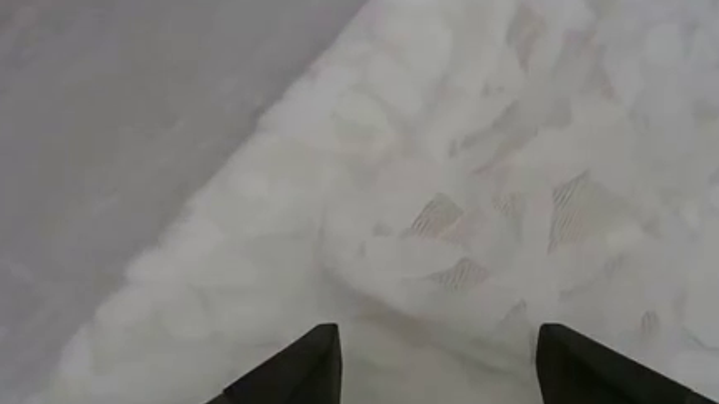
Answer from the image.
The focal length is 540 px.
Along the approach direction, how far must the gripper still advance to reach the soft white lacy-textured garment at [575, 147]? 5.7 cm.
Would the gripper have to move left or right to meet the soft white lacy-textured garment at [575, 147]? Right.
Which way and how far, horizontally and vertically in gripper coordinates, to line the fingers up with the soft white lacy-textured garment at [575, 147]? Right by 4.2 cm, up by 3.3 cm.
